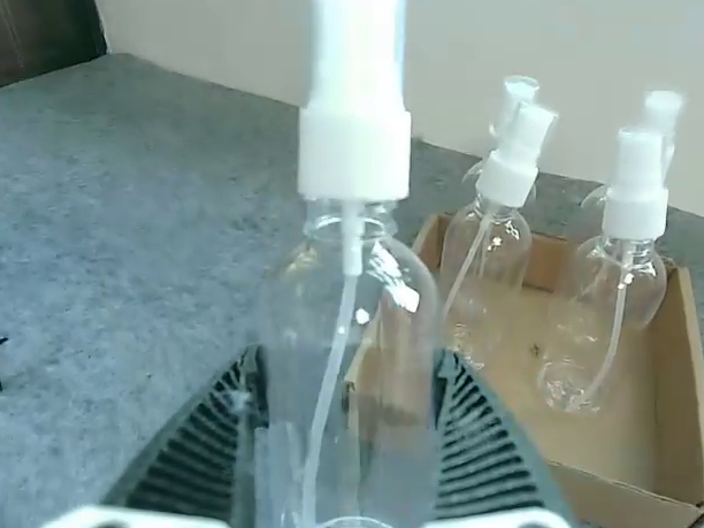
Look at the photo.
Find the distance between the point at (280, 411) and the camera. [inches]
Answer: Estimated at 4.6 inches.
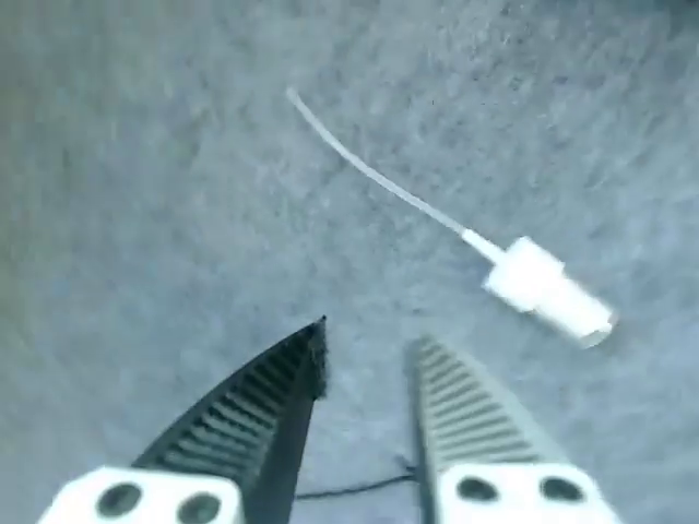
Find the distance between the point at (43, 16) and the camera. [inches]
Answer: Estimated at 9.0 inches.
